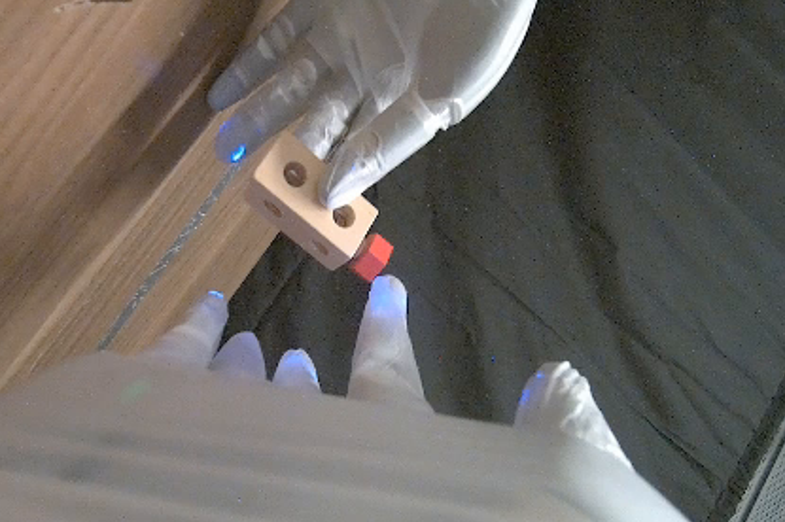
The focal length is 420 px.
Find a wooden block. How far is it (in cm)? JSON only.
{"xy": [326, 229], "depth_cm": 20.4}
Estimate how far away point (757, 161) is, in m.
0.73
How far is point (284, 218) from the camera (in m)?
0.21
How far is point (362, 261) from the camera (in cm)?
22.1
